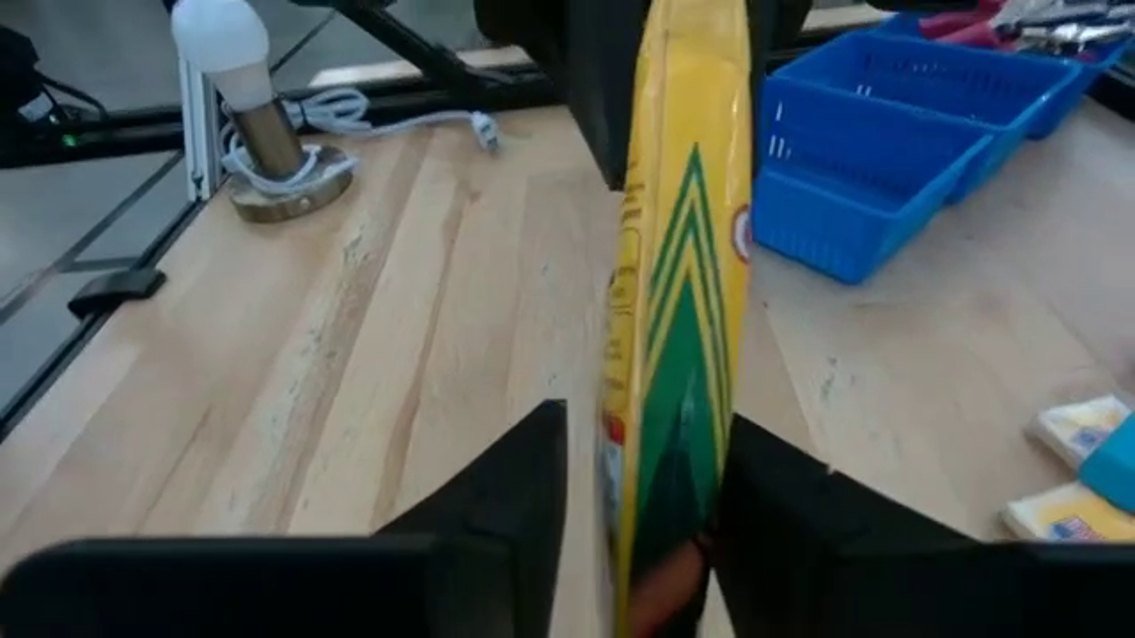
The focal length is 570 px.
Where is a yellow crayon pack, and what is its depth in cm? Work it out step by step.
Pixel: (676, 295)
Edges: (609, 313), (740, 323)
Span in pixels = √((740 − 609)² + (323 − 313)²) = 131 px
Real span ≈ 1.8 cm
Depth = focal length × real span ÷ span in pixels = 570 × 1.8 ÷ 131 = 7.8 cm
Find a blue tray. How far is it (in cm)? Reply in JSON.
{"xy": [864, 160], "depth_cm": 37.0}
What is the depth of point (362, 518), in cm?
25.0
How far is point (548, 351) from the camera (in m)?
0.311
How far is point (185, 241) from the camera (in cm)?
44.4
